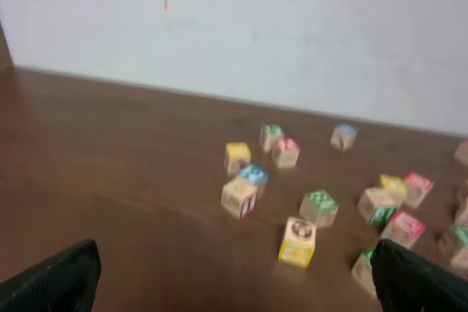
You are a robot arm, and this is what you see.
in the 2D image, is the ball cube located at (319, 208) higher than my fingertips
yes

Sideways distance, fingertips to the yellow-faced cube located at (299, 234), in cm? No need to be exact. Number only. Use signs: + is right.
6

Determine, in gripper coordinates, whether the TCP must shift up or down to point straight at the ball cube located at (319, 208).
down

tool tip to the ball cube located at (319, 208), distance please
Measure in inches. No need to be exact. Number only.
9

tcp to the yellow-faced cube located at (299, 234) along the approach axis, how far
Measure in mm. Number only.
144

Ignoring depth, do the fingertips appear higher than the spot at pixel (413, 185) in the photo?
no

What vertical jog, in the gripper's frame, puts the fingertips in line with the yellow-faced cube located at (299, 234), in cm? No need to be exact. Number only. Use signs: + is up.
-12

